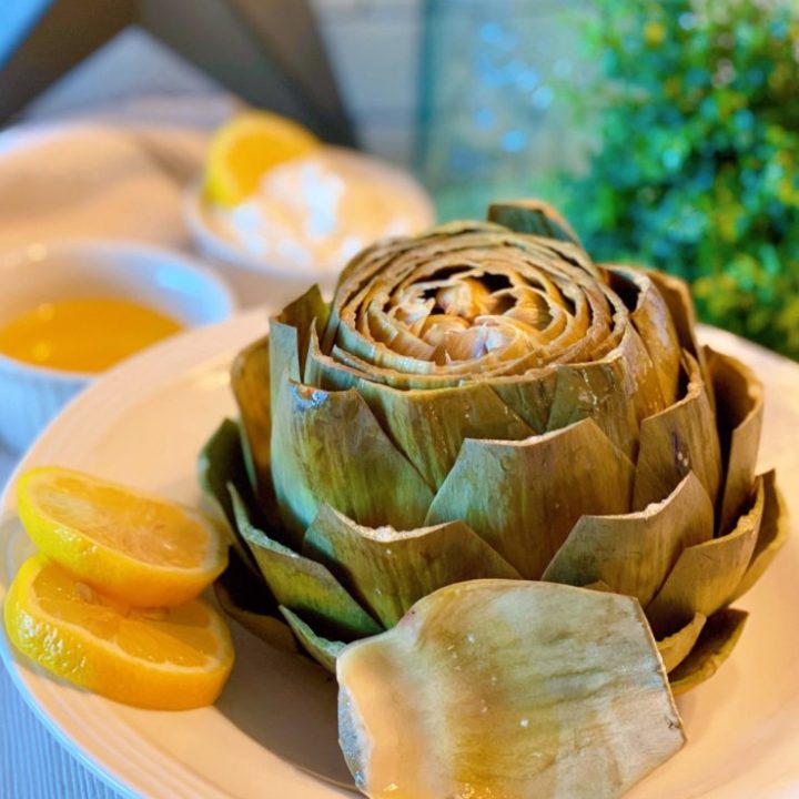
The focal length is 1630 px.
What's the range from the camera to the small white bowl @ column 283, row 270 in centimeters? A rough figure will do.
55 cm
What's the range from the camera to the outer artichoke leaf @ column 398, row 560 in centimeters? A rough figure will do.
32 cm
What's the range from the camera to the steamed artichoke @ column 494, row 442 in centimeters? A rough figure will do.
31 cm
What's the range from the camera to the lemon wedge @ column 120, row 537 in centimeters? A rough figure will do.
35 cm
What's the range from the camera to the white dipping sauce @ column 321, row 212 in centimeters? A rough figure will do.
58 cm
